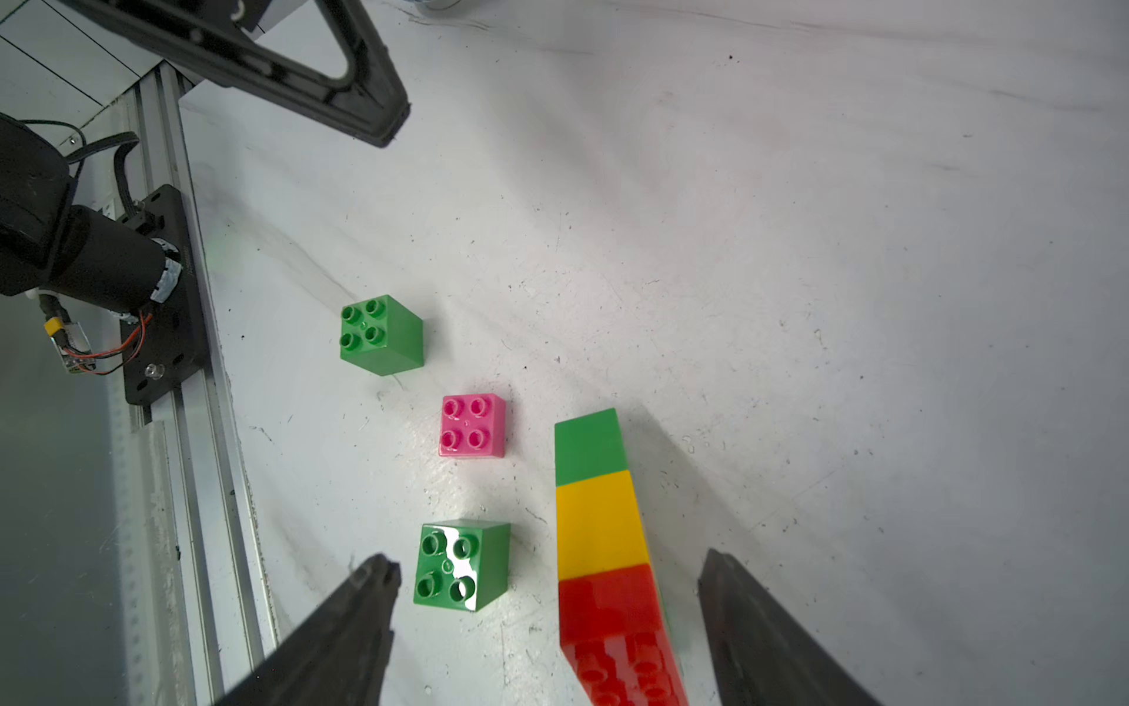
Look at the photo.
1. Scanning upward from the bottom edge of the image, which of the small pink studded plastic cube at pixel (472, 435) or the small green studded plastic cube at pixel (464, 548) do you hit first?
the small green studded plastic cube
2. If pixels are streamed from the bottom row upward, does the small pink studded plastic cube at pixel (472, 435) arrive after the small green studded plastic cube at pixel (464, 548)?
yes
